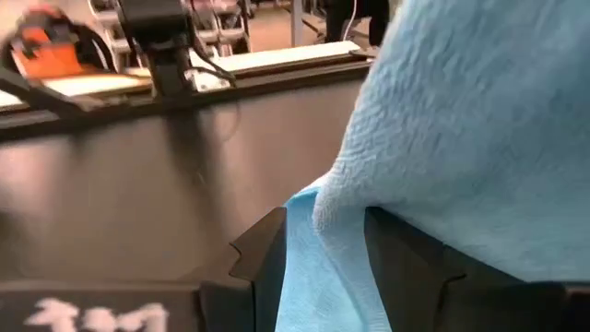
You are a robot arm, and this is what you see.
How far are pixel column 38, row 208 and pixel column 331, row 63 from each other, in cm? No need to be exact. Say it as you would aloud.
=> Forty-eight centimetres.
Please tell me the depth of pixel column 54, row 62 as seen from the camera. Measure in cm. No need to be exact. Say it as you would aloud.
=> Two hundred eight centimetres.
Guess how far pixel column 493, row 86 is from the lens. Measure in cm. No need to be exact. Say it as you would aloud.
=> Seven centimetres.
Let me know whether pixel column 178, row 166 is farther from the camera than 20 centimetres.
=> Yes.
